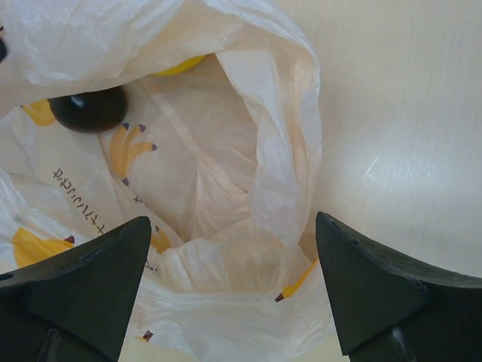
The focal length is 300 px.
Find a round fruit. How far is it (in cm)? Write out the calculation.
Position in the image: (93, 112)
Edge pixels: (56, 118), (126, 106)
Apparent span = sqrt((126 - 56)^2 + (118 - 106)^2) = 71 px
True span ≈ 6.4 cm
Distance from the camera = focal length * true span / apparent span = 300 * 6.4 / 71 = 27.0 cm
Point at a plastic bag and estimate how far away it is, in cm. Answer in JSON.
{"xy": [213, 154], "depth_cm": 27.8}
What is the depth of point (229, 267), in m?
0.221
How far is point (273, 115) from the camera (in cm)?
18.6
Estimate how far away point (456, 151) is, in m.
0.233
